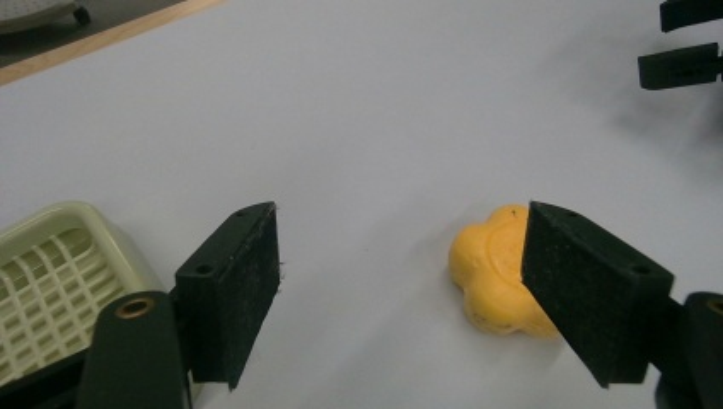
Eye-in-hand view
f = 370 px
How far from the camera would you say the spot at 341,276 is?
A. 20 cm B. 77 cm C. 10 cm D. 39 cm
A
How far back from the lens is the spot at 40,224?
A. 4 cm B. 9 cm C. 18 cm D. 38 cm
C
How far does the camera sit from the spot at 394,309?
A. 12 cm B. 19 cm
B
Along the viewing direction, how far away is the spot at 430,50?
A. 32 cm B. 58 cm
A
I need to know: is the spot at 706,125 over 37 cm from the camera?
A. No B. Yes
A
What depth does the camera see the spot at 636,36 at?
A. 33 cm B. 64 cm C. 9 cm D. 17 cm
A
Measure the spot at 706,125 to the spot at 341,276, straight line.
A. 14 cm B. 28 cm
B
